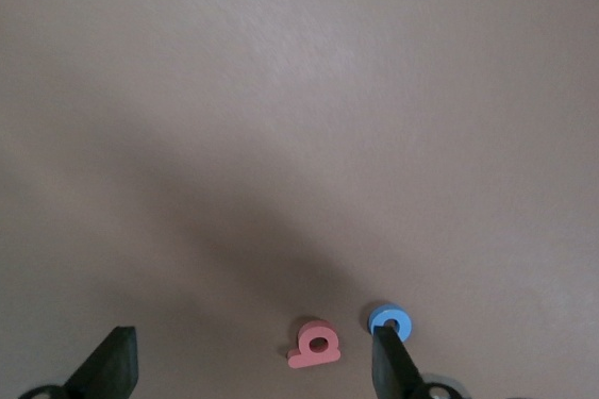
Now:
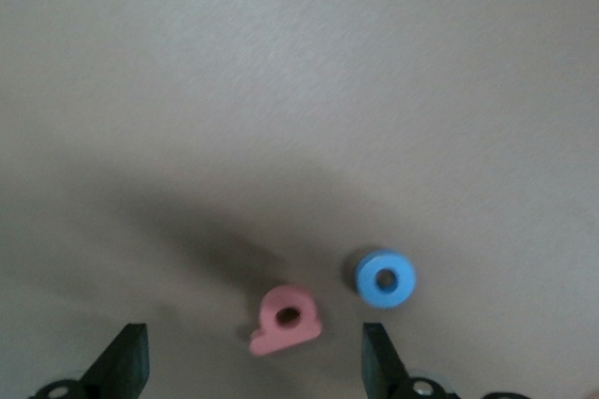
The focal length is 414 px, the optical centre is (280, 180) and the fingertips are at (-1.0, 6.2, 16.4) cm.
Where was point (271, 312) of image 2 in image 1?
[306, 338]
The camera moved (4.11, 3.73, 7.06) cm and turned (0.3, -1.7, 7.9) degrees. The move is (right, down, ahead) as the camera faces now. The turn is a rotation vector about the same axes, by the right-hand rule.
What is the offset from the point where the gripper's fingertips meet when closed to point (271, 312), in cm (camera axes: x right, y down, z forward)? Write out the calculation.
Same point in image 1: (306, 338)
Lens distortion: small
Without the rotation = (306, 338) rotated by (-0.3, 1.7, -7.9) degrees = (340, 335)
Shift in x = 340 - 271 = 69 px
Pixels from centre = 340 - 280 = 60 px
Depth = (focal length * move right - pixels from centre * move ahead) / shift = (414 * 4.11 - 60 * 7.06) / 69 = (1701.54 - 423.6) / 69 = 1277.94 / 69 = 18.5 cm
Right of the camera = (x - centre x) * depth / focal length = (271 - 280) * 18.5 / 414 = -0.4 cm
Down from the camera = (y - centre y) * depth / focal length = (312 - 180) * 18.5 / 414 = 5.9 cm
From the fingertips = (right, down, depth) - fingertips = (-0.4, 5.9, 18.5) - (-1.0, 6.2, 16.4) = (0.6, -0.3, 2.1) cm
Is that point where the fingertips would close? no
